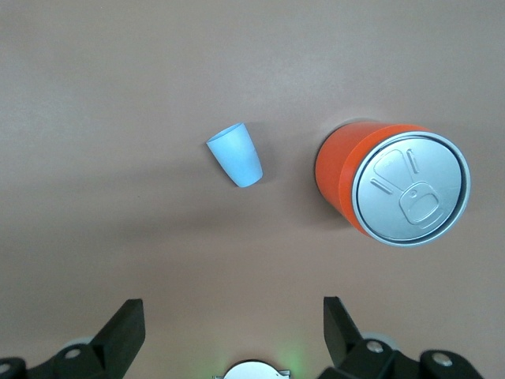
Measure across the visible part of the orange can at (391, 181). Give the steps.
True span ≈ 16.7 cm
Edges: (387, 243), (396, 124)
Apparent span = √((396 - 387)² + (243 - 124)²) = 119 px
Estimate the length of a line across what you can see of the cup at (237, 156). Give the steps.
True span ≈ 7.0 cm
Edges: (220, 165), (254, 148)
Apparent span = √((254 - 220)² + (165 - 148)²) = 38 px
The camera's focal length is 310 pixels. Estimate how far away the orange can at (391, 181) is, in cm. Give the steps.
Distance = focal length × true span / apparent span = 310 × 16.7 / 119 = 43.5 cm
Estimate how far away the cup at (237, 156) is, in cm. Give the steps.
Distance = focal length × true span / apparent span = 310 × 7.0 / 38 = 57.1 cm
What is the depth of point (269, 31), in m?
0.55
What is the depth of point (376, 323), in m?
0.70
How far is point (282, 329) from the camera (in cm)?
70.4
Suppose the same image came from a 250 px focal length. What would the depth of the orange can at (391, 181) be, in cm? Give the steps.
Distance = focal length × true span / apparent span = 250 × 16.7 / 119 = 35.1 cm
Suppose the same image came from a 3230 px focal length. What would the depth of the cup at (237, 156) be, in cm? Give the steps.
Distance = focal length × true span / apparent span = 3230 × 7.0 / 38 = 595.0 cm
